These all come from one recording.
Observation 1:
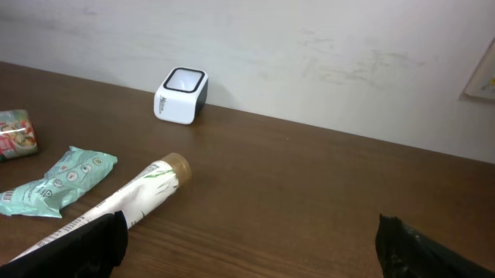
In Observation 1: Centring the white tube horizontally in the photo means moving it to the right.
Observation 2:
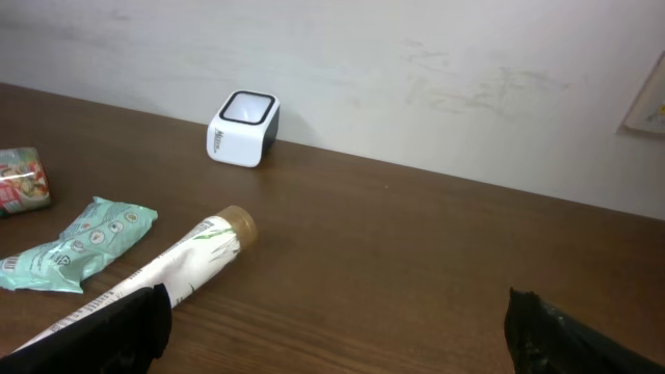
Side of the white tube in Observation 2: left.
